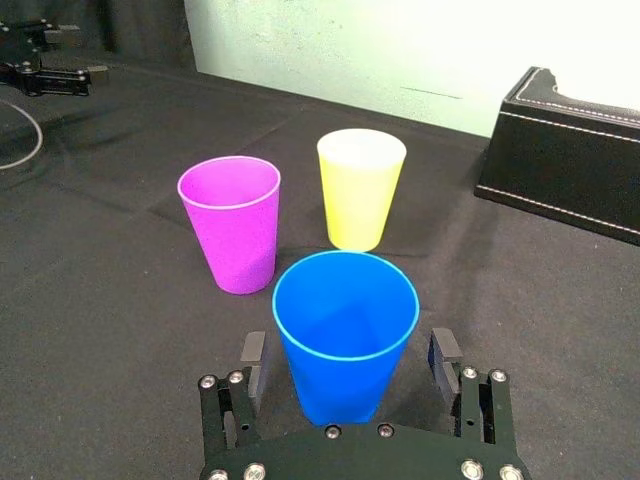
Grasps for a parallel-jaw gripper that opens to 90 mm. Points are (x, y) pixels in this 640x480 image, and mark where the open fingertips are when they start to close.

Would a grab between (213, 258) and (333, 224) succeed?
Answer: No

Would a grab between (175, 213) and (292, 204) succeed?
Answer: Yes

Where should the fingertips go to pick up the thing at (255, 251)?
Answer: [[169, 227], [297, 209]]

